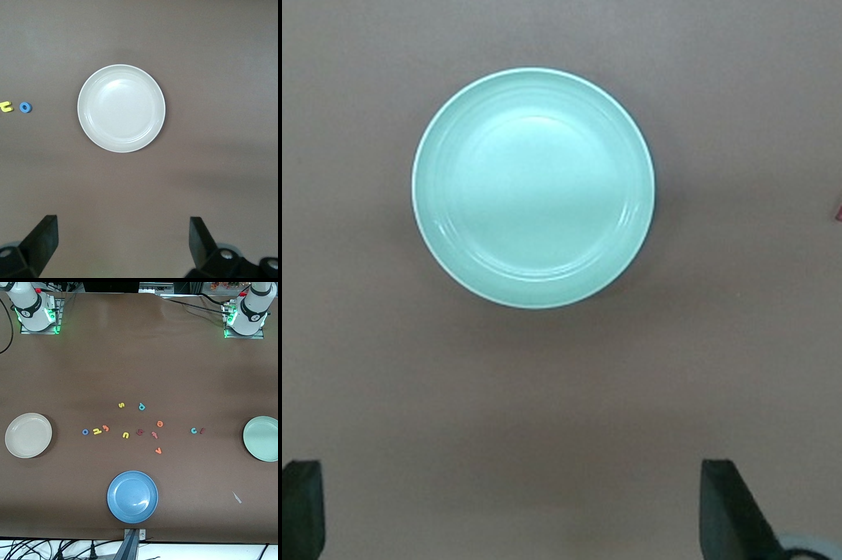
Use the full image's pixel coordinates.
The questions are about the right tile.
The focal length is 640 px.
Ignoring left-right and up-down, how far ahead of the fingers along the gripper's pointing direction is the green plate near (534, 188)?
15.0 inches

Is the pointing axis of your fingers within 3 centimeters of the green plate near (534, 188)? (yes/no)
no

